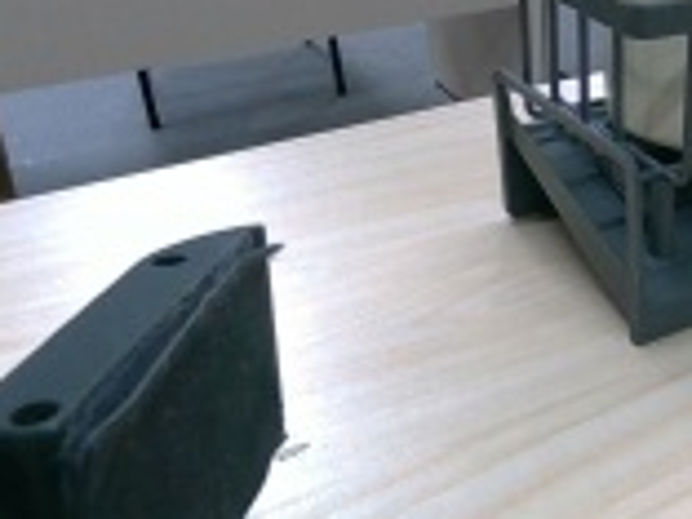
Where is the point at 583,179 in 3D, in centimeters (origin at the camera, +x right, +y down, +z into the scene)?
(7.9, -2.6, 31.2)

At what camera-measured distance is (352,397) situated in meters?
0.280

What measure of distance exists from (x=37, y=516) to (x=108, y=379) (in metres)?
0.010

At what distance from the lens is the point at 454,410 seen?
267mm

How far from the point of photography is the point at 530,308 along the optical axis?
305mm

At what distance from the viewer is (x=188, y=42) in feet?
5.158

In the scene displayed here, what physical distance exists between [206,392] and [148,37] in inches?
60.44

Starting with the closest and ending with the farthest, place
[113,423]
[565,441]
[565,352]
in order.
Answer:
1. [113,423]
2. [565,441]
3. [565,352]

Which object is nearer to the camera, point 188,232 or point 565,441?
point 565,441

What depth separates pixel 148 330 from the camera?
0.263 feet

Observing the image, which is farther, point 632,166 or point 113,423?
point 632,166

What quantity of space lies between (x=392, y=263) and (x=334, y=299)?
2.7 cm

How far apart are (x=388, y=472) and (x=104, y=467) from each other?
18.6 cm

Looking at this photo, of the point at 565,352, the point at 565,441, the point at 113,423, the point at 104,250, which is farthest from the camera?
the point at 104,250

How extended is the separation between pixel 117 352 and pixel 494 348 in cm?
22.1

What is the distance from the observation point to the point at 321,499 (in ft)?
0.811

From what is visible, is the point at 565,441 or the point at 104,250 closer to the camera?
the point at 565,441

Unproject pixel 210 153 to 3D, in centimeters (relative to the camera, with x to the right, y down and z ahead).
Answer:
(-26.9, -22.4, 210.2)

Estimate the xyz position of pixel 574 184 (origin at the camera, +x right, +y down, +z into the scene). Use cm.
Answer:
(7.5, -2.5, 31.1)

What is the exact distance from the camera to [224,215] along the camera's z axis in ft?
1.287

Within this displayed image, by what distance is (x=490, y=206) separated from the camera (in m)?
0.370

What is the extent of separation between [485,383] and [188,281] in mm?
197

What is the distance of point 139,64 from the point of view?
1.573 meters
